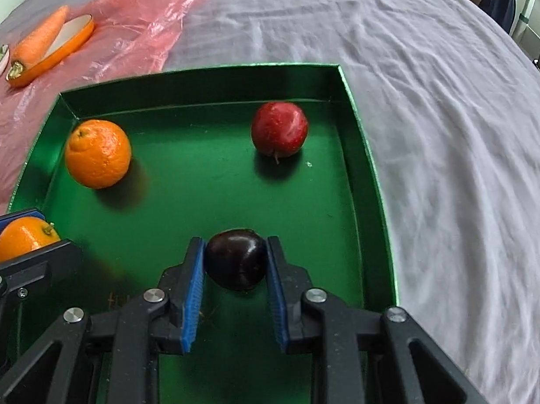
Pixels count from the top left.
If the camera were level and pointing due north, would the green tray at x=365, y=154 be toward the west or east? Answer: east
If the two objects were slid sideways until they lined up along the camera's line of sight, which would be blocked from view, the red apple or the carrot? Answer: the carrot
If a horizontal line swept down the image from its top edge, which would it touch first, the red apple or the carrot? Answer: the carrot
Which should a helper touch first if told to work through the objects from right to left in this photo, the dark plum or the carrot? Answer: the dark plum
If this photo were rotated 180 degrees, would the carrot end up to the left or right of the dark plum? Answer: right
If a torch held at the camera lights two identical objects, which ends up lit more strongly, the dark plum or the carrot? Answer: the dark plum
